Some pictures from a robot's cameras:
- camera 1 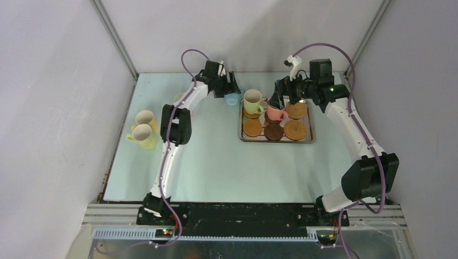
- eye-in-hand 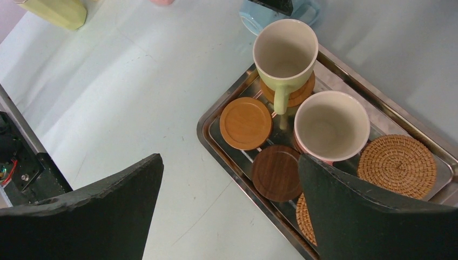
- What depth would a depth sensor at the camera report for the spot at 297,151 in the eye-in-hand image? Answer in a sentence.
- I'd say 370 millimetres.
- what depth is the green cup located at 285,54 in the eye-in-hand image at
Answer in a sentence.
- Its depth is about 339 millimetres.
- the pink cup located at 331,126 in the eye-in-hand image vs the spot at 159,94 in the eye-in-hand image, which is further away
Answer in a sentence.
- I think the spot at 159,94 in the eye-in-hand image.
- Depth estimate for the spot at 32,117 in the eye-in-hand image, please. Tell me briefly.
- 532 millimetres or so.
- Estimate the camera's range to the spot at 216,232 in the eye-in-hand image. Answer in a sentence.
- The spot at 216,232 in the eye-in-hand image sits about 391 millimetres away.
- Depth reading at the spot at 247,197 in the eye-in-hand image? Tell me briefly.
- Roughly 386 millimetres from the viewpoint.
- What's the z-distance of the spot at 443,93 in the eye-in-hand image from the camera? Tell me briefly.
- 339 millimetres.
